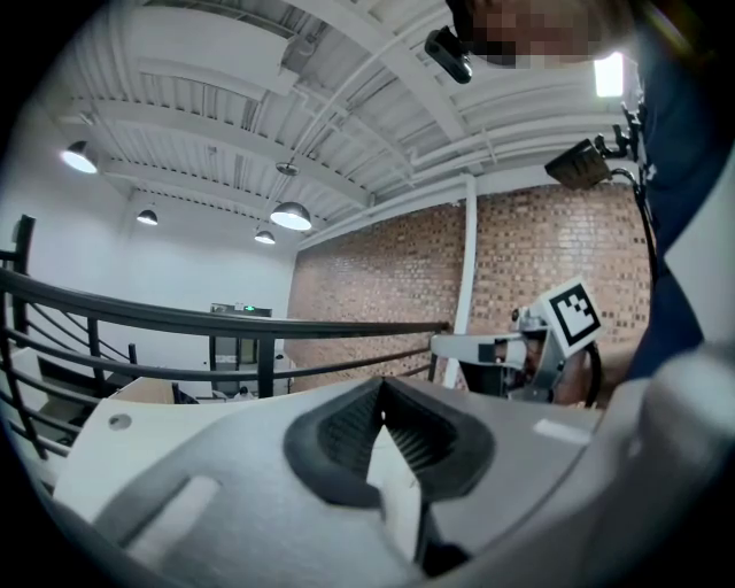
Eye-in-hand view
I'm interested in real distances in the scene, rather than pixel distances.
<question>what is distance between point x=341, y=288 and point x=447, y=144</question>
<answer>Straight line: 108.2 in.</answer>
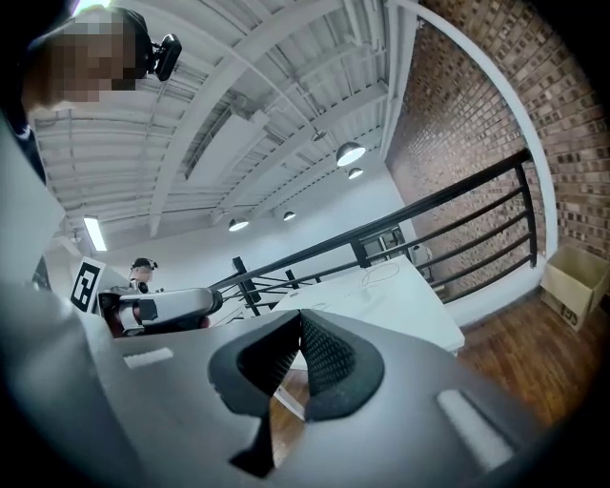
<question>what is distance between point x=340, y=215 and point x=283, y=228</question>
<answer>Straight line: 116.0 in.</answer>
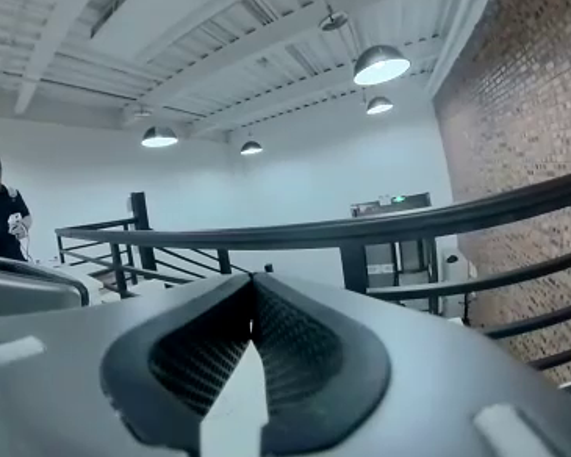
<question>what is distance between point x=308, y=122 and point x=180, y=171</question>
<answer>Straight line: 138.2 in.</answer>
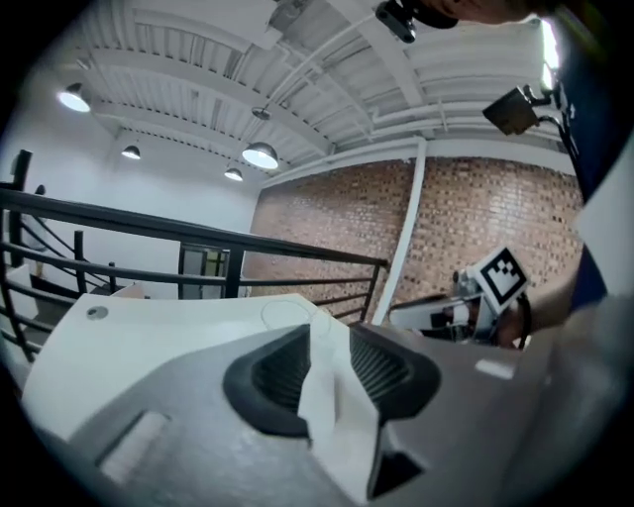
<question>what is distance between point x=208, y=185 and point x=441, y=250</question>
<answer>Straight line: 248.7 in.</answer>
